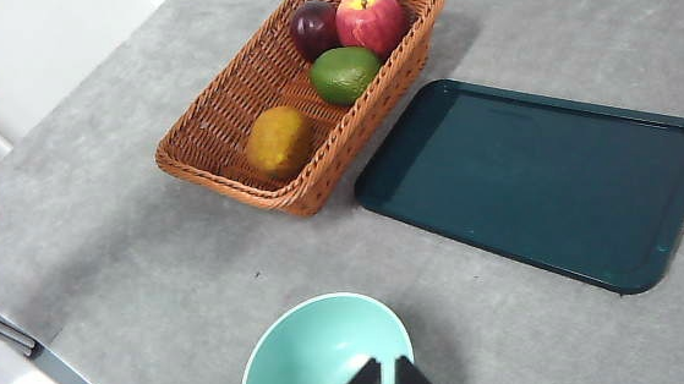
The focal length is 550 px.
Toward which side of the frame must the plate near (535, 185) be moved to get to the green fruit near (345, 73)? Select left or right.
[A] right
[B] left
[B]
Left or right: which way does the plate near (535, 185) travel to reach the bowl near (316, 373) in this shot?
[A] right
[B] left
[B]
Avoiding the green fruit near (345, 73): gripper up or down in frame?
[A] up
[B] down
[B]
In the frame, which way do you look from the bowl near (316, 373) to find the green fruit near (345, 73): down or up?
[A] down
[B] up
[B]
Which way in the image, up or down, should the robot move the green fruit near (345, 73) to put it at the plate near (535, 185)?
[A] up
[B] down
[B]
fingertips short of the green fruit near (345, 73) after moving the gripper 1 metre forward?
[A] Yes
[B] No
[B]
